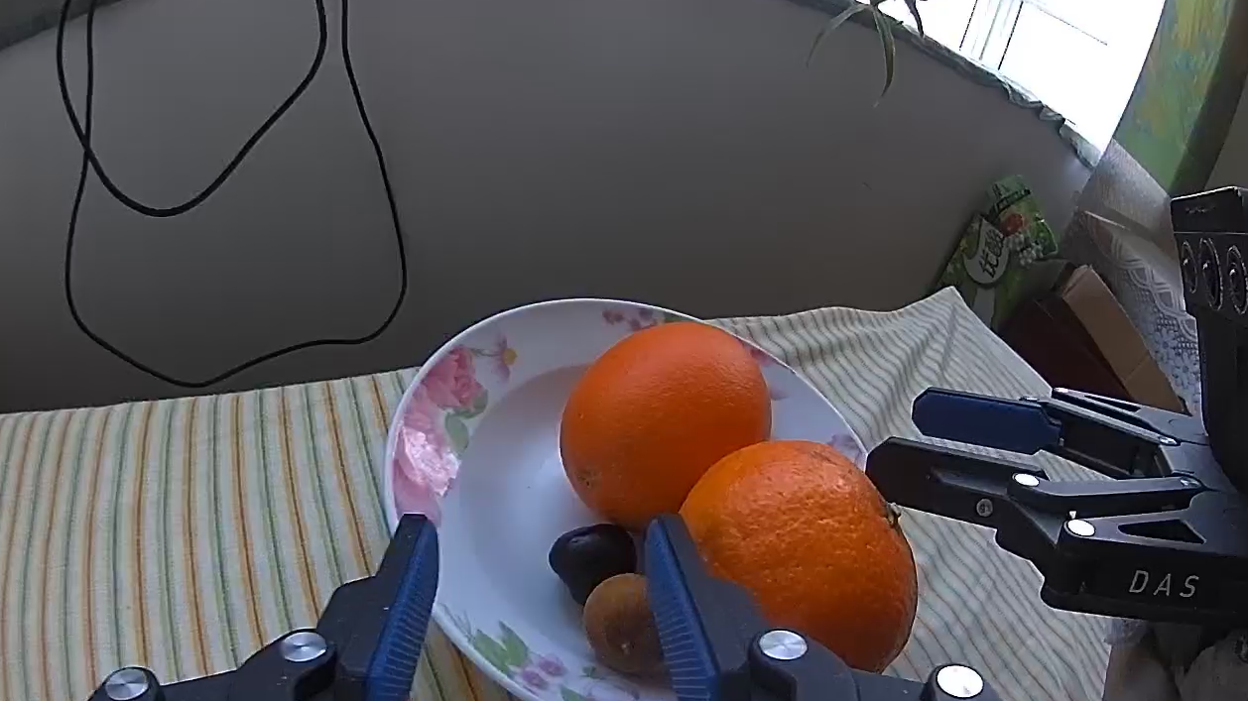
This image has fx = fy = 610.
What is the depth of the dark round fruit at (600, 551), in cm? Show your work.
True span ≈ 2.5 cm
Edges: (560, 578), (630, 533)
Apparent span = sqrt((630 - 560)^2 + (578 - 533)^2) = 83 px
Depth = focal length * true span / apparent span = 610 * 2.5 / 83 = 18.4 cm
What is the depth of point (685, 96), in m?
0.430
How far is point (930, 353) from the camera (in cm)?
33.5
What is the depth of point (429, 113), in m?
0.372
